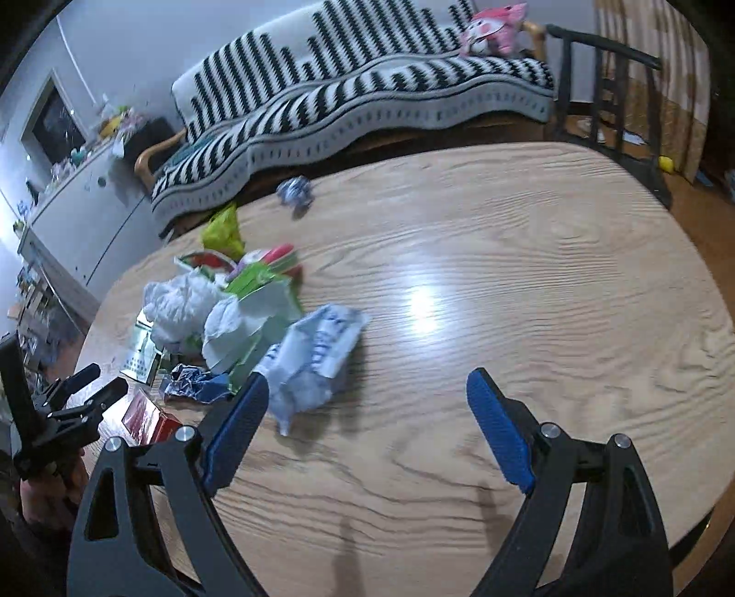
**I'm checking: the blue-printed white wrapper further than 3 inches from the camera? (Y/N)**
Y

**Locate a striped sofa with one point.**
(x=368, y=92)

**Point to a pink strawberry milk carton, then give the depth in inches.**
no pink strawberry milk carton visible

